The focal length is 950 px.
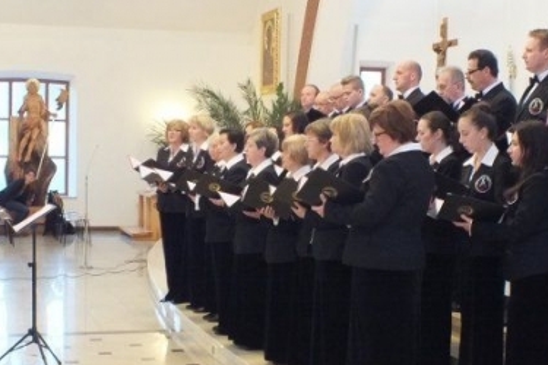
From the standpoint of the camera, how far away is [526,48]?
4878 mm

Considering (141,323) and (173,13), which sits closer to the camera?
(141,323)

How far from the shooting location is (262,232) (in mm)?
5956

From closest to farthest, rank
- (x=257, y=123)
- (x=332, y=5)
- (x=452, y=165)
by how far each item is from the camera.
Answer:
(x=452, y=165)
(x=257, y=123)
(x=332, y=5)

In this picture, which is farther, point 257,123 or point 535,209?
point 257,123

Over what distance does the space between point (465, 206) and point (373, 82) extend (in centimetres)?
1154

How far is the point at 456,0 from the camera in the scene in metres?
14.4

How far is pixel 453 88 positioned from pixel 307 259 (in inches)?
53.2

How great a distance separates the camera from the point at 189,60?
16.8 m

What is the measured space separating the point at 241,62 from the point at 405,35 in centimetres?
328

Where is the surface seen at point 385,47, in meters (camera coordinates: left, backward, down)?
(-1.75, -15.07, -2.12)

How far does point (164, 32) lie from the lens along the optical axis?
16683 millimetres

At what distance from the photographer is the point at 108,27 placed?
1639 centimetres

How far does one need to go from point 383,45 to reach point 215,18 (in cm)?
316

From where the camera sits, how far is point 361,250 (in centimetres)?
428

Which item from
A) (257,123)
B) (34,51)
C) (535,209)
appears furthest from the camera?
(34,51)

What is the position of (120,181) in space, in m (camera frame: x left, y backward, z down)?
(2.67, -16.55, -0.01)

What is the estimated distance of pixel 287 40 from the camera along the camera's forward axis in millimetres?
14580

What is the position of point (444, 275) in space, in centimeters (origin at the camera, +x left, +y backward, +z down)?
(-88, -492, 48)

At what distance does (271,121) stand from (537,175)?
8.76 meters

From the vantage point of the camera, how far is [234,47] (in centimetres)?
1698

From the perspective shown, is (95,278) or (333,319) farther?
(95,278)

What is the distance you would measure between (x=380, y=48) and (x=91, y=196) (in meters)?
5.54
